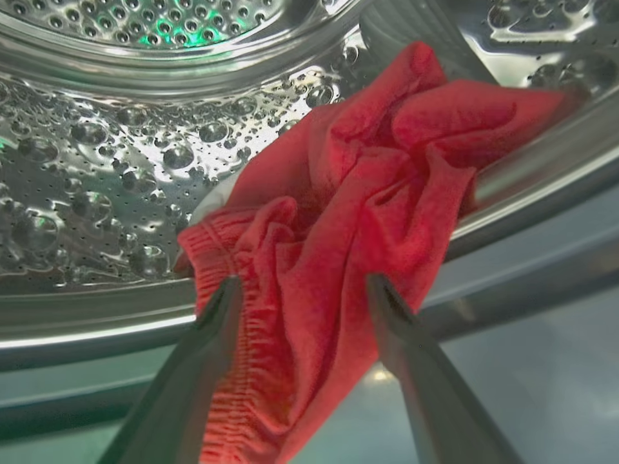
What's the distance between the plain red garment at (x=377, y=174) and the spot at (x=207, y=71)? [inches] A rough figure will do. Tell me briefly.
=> Roughly 10 in.
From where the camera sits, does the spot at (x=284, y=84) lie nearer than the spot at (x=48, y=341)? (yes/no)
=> no
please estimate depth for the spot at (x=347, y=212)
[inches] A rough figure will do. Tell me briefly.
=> The camera is 5 in from the spot at (x=347, y=212).
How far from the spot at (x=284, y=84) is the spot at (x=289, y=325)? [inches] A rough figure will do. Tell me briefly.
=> It comes to 10 in.
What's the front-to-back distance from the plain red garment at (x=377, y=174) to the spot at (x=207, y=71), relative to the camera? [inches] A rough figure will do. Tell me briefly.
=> Close to 7 in.
